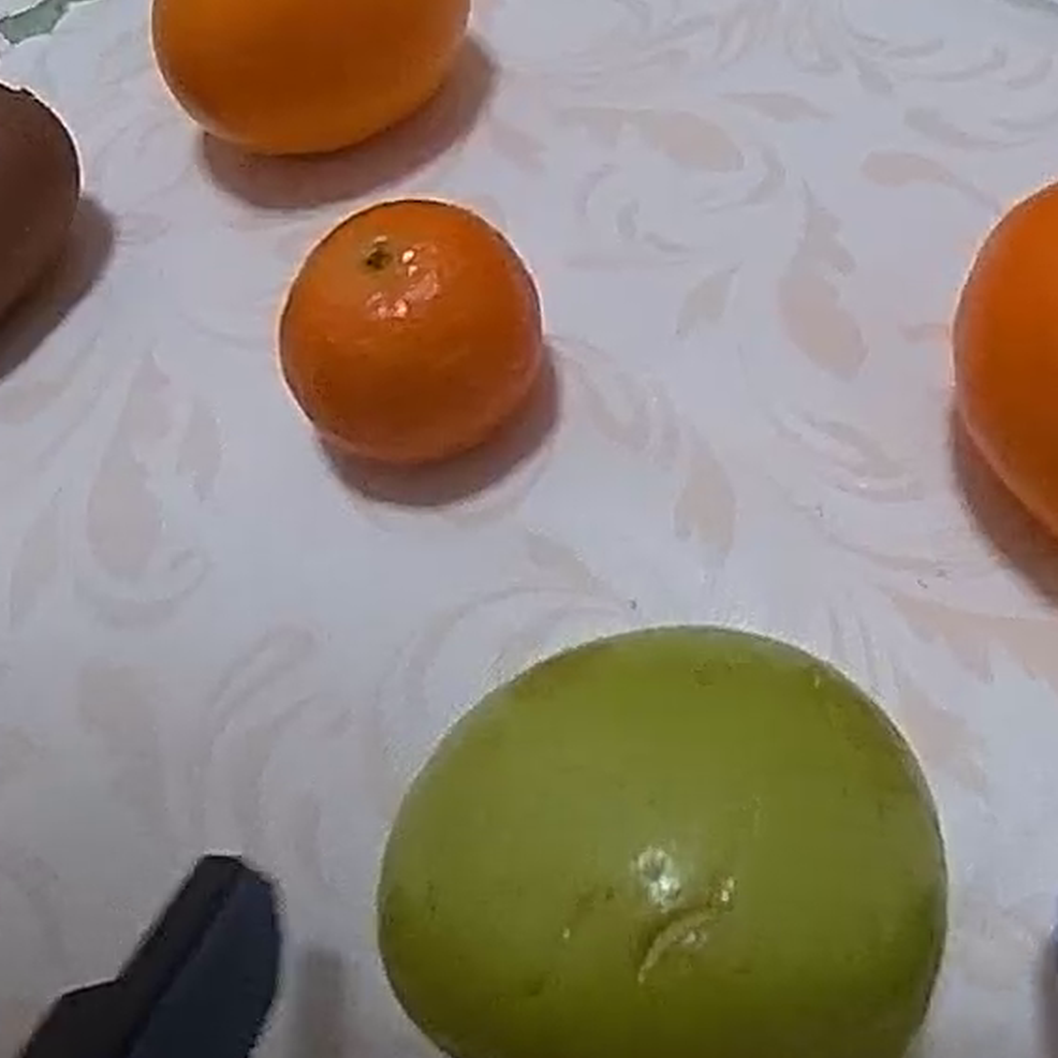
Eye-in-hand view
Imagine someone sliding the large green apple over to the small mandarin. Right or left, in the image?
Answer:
left
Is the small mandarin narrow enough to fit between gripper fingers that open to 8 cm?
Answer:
yes
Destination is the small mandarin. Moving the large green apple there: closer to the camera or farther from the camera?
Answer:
farther
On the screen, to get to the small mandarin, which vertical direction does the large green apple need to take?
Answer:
up
